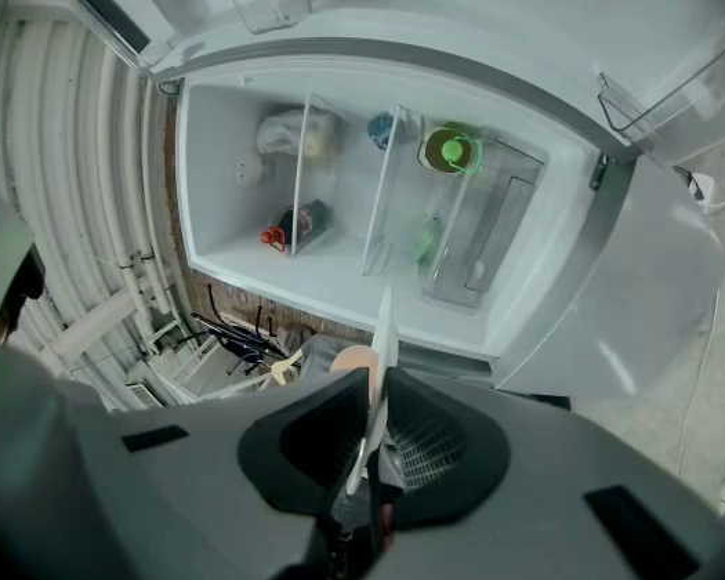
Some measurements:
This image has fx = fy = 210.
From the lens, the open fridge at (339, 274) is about 539 mm away.
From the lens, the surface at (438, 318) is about 458 mm away.
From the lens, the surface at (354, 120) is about 536 mm away.
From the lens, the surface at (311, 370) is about 728 mm away.
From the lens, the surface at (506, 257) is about 392 mm away.
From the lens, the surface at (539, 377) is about 322 mm away.
